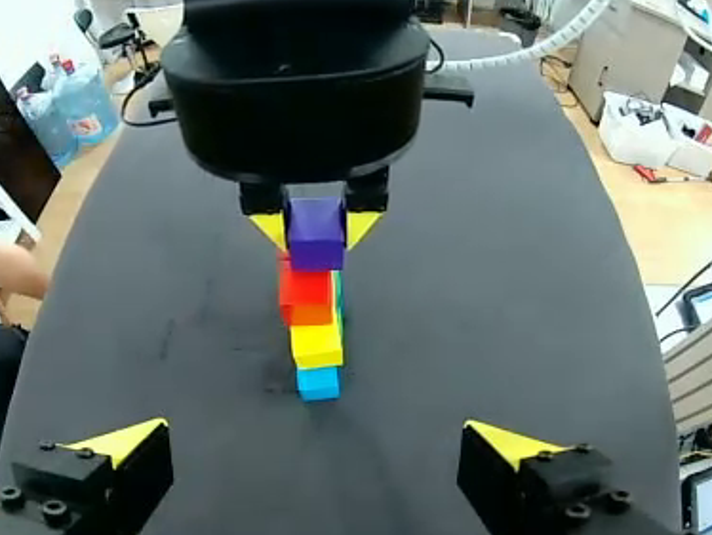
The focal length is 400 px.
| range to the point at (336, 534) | 25.2 centimeters |
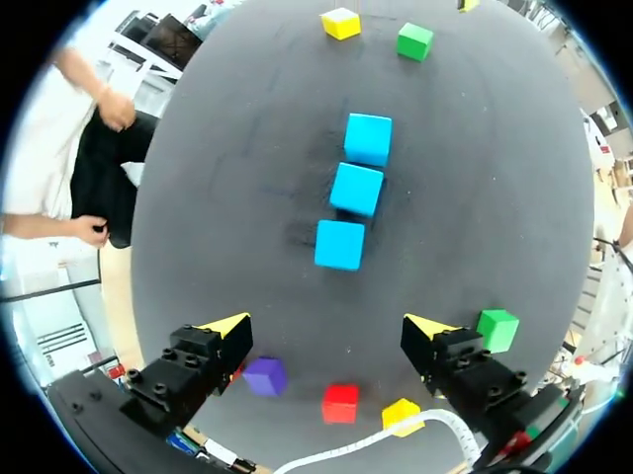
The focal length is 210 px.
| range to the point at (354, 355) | 16.8 centimeters |
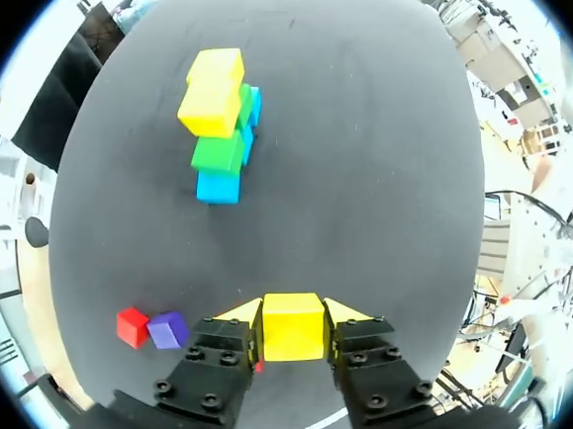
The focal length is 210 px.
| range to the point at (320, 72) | 20.5 centimeters |
